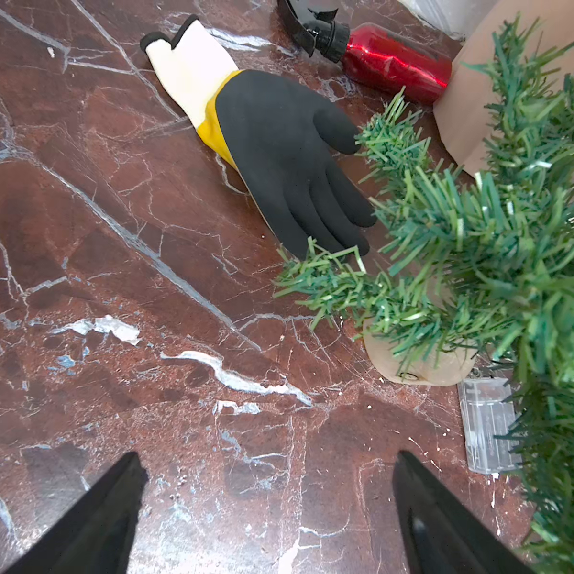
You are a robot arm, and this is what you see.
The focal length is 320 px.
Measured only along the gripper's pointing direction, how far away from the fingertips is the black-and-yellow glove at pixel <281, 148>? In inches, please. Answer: 8.9
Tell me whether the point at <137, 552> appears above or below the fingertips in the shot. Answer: below
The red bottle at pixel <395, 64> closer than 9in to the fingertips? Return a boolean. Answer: false
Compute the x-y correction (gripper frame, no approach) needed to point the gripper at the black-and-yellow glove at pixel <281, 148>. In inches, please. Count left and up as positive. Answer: -0.5, 2.5
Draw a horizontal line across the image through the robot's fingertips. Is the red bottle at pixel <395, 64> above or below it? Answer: above
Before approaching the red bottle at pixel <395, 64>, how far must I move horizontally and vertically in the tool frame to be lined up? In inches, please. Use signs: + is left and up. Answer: -5.3, 5.1
